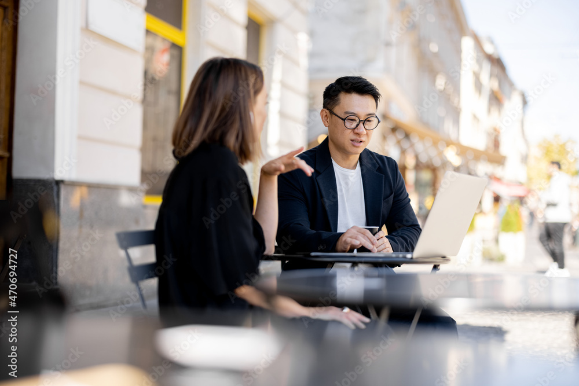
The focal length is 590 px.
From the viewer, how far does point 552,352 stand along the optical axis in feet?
14.9

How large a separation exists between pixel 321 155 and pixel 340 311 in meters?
1.35

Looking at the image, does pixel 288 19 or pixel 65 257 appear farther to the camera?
pixel 288 19

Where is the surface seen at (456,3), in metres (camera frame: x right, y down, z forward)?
(9.46, -10.76, 33.31)

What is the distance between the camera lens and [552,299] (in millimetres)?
1736

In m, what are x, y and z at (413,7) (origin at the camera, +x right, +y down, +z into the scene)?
(4.64, -6.97, 22.05)

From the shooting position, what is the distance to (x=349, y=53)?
1775cm

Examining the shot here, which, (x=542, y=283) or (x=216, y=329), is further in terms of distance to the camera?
(x=542, y=283)

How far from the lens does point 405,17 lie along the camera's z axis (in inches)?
826

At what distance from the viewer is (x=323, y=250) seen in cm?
264

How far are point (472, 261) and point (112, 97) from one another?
328 inches

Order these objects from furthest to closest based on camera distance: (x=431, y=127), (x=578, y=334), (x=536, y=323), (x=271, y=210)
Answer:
(x=431, y=127)
(x=536, y=323)
(x=578, y=334)
(x=271, y=210)

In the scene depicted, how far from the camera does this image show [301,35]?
10.9m

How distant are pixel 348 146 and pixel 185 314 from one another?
1.49 meters

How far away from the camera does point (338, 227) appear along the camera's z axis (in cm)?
295

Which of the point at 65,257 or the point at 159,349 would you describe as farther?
the point at 65,257

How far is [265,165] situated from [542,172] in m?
61.8

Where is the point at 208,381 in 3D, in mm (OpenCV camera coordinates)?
(-227, 525, 1641)

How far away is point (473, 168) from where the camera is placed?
24.1 meters

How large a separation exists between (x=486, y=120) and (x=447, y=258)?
51.8 metres

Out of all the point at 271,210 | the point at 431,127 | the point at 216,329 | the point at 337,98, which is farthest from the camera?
the point at 431,127

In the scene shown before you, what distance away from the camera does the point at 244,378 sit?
162cm

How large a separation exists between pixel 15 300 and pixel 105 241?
2.04 m
